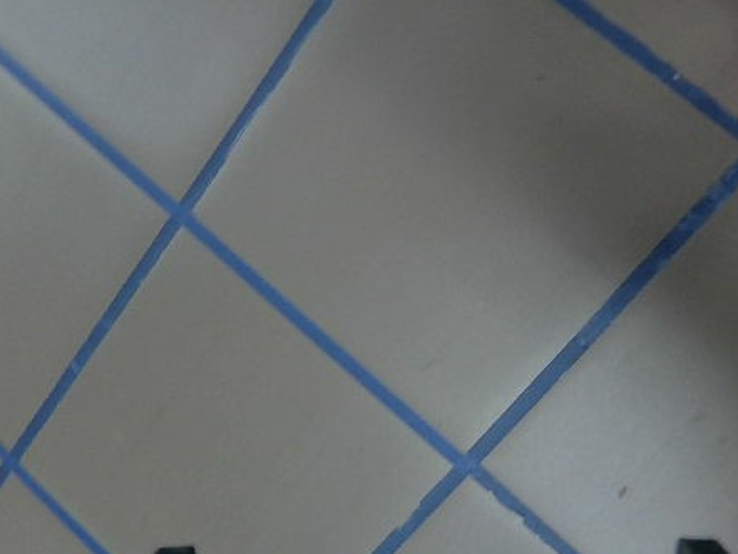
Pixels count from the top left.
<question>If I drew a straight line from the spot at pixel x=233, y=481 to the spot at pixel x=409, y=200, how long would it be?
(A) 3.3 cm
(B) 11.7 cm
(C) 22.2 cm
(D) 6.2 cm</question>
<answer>(C)</answer>
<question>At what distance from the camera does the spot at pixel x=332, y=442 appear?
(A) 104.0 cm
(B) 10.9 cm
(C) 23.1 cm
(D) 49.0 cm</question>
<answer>(D)</answer>
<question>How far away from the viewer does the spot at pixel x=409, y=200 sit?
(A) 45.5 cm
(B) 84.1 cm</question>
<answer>(A)</answer>
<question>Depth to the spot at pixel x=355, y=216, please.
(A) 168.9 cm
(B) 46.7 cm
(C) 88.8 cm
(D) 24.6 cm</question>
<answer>(B)</answer>
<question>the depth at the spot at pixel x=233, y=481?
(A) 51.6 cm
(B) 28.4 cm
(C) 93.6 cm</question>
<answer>(A)</answer>
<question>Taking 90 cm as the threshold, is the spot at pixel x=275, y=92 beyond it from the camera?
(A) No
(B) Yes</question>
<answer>(A)</answer>
